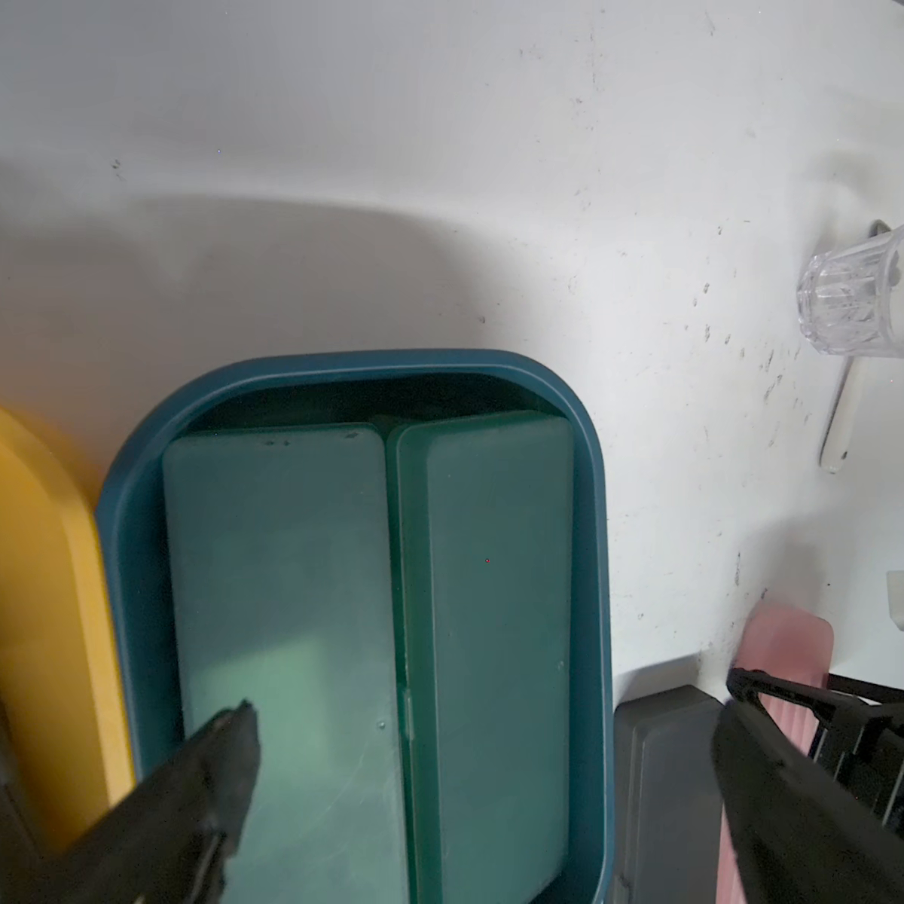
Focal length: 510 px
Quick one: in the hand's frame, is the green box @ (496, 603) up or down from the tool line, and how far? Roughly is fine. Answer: 4 centimeters down
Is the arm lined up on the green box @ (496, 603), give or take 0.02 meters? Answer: Nope
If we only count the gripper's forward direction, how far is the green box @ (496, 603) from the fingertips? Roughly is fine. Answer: Roughly 8 centimeters
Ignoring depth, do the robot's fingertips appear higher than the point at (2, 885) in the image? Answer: Yep
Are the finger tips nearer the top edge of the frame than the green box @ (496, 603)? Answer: Nope
